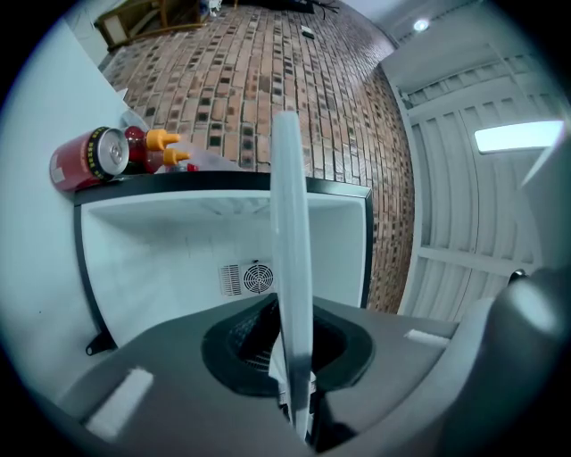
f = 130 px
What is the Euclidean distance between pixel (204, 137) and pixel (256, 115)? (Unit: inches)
8.8 inches
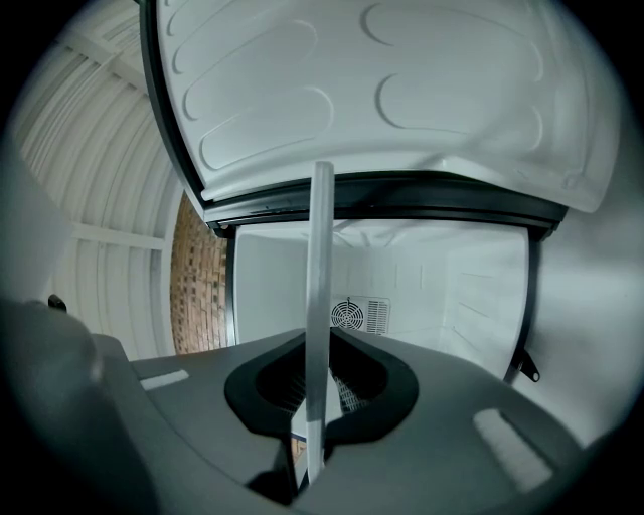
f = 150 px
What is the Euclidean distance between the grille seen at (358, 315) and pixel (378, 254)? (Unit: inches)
6.3 inches
